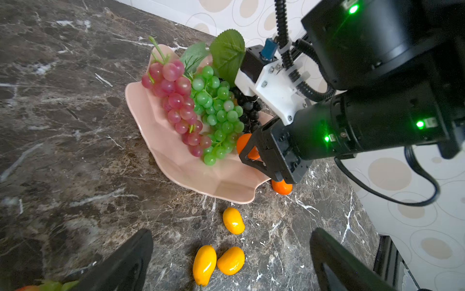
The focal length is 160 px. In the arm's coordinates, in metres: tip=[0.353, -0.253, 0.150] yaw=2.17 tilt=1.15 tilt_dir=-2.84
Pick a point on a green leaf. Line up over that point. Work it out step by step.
Green leaf: at (228, 44)
Spot straight below the gripper: (164, 252)
Gap right in the image ~ 0.011 m
Gap up in the image ~ 0.252 m
Image right, in the arm's axes = (cos(yaw), sin(yaw)) = (cos(2.17), sin(2.17)) = (-0.564, 0.826)
Image up, in the arm's axes = (-sin(yaw), cos(yaw)) = (-0.826, -0.564)
Move = gap right * image right + gap up * image up = 0.011 * (-0.564, 0.826) + 0.252 * (-0.826, -0.564) = (-0.214, -0.133) m
New position = tip + move = (0.353, -0.253) + (-0.214, -0.133) = (0.139, -0.386) m
Distance to move = sqrt((-0.214)**2 + (-0.133)**2) = 0.252 m
Lined up before moving (within 0.02 m)? 0.252 >= 0.02, so no
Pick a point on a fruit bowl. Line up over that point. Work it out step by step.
Fruit bowl: at (230, 181)
Spot straight below the gripper: (164, 252)
Gap right in the image ~ 0.070 m
Gap up in the image ~ 0.085 m
Image right, in the arm's axes = (cos(yaw), sin(yaw)) = (cos(2.17), sin(2.17)) = (-0.564, 0.826)
Image up, in the arm's axes = (-sin(yaw), cos(yaw)) = (-0.826, -0.564)
Move = gap right * image right + gap up * image up = 0.070 * (-0.564, 0.826) + 0.085 * (-0.826, -0.564) = (-0.110, 0.010) m
New position = tip + move = (0.353, -0.253) + (-0.110, 0.010) = (0.243, -0.243) m
Distance to move = sqrt((-0.110)**2 + 0.010**2) = 0.110 m
Lined up before moving (within 0.02 m)? 0.110 >= 0.02, so no
